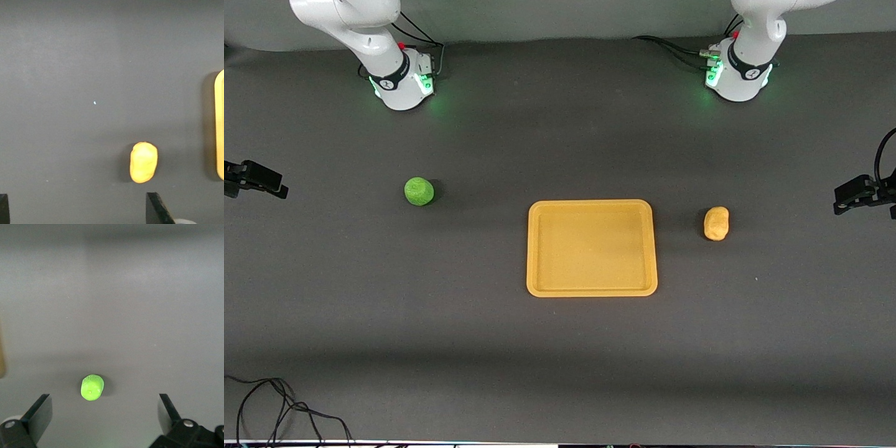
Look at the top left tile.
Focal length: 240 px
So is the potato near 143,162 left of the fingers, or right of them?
right
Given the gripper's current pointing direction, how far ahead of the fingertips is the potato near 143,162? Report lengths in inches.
13.5 inches
